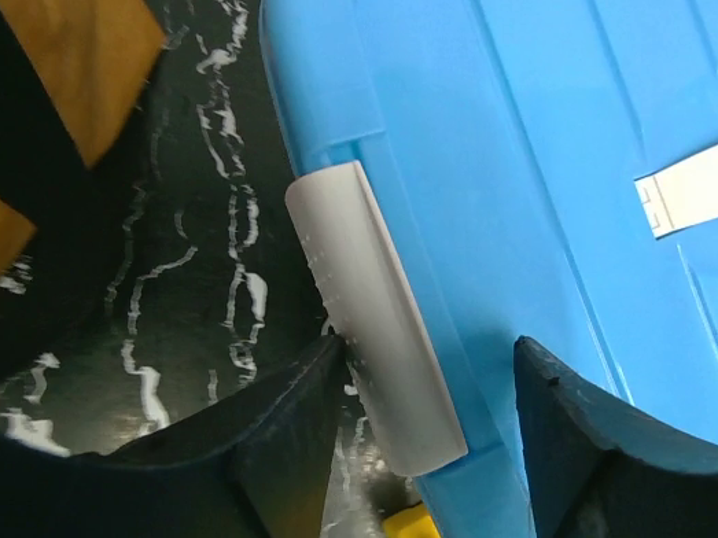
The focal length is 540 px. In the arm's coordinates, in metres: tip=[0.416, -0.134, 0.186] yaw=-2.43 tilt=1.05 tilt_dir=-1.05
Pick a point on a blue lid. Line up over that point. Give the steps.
Blue lid: pixel (542, 151)
Going straight down, the gripper lands at: (427, 349)
Offset right in the picture ≈ 0.034 m
Offset up in the picture ≈ 0.059 m
Picture right, in the arm's axes = (cos(yaw), sin(yaw)) = (cos(-2.43), sin(-2.43)) = (-0.757, -0.653)
Picture up, in the arm's axes = (-sin(yaw), cos(yaw)) = (0.653, -0.757)
Move = offset right * picture right + offset up * picture up = 0.034 * (-0.757, -0.653) + 0.059 * (0.653, -0.757) = (0.013, -0.067) m
Goal = tip + move = (0.416, -0.134) + (0.013, -0.067) = (0.429, -0.201) m
Distance to move = sqrt(0.013^2 + (-0.067)^2) = 0.068 m
Already lined up (within 0.02 m)? 0.068 >= 0.02, so no
